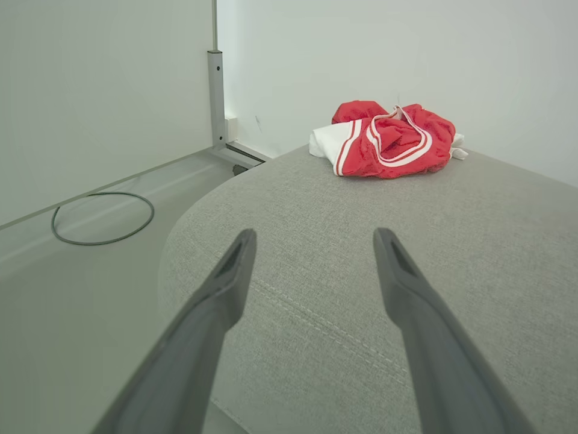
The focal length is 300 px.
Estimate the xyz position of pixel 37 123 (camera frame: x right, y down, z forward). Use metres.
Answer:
(-0.496, -0.185, 0.604)

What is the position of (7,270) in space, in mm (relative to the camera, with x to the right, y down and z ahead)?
(-562, 107, 599)

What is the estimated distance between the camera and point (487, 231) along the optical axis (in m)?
0.290

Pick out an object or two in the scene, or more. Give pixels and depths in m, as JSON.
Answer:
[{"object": "garment", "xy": [389, 141], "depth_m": 0.377}]

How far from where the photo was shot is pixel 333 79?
0.815m

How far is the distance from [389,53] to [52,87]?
2.403ft

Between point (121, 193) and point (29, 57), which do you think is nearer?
point (29, 57)

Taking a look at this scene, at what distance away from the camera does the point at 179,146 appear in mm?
939

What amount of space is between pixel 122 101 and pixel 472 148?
33.37 inches

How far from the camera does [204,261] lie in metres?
0.292

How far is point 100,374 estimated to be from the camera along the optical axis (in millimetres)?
445

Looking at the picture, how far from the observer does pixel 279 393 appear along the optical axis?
10.21 inches

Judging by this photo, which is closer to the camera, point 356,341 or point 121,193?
point 356,341

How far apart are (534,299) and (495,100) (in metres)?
0.560

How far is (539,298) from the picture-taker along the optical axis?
227 millimetres

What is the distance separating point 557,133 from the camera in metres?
0.563

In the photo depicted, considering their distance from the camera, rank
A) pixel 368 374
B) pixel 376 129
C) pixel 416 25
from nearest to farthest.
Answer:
pixel 368 374, pixel 376 129, pixel 416 25

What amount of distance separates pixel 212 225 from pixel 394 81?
637 millimetres
